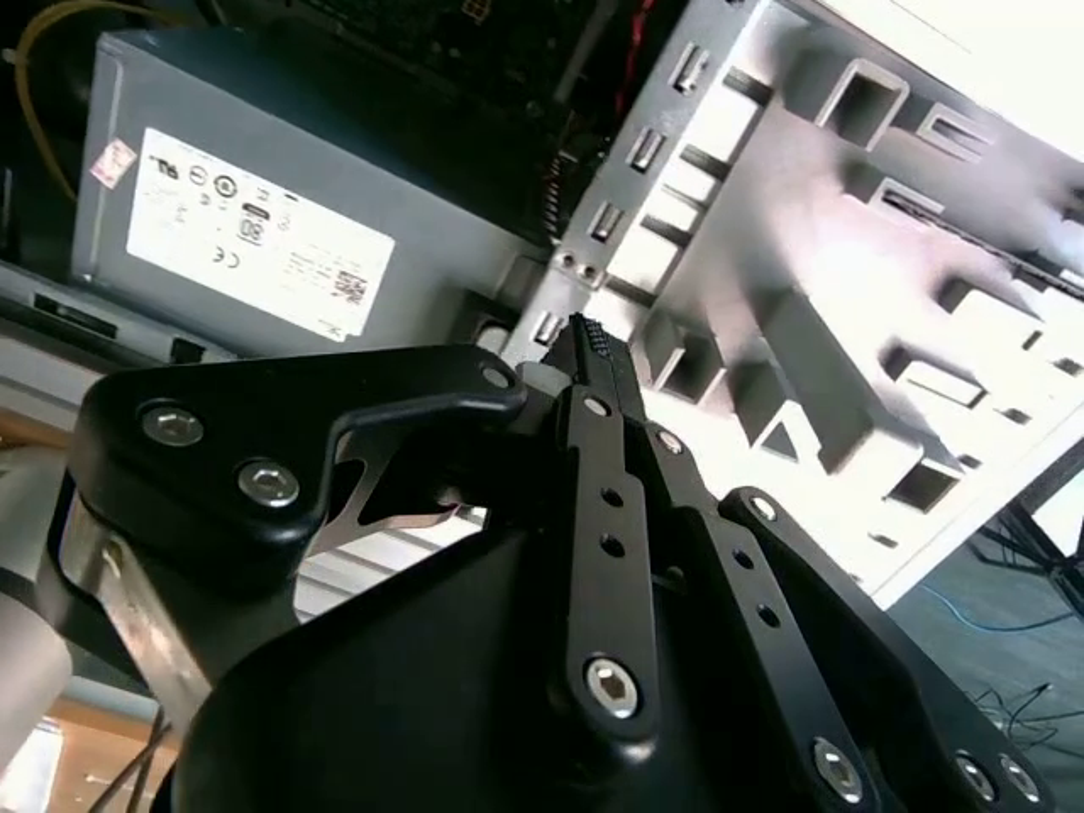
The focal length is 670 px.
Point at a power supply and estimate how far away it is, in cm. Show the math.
Position in the image: (256, 204)
Opposite edges: (85, 173), (541, 226)
Apparent size = √((541 - 85)² + (226 - 173)²) = 459 px
Real size ≈ 14.1 cm
Depth = focal length × real size / apparent size = 670 × 14.1 / 459 = 20.6 cm
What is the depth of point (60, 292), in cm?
21.3
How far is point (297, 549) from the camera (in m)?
0.074
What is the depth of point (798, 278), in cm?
36.6
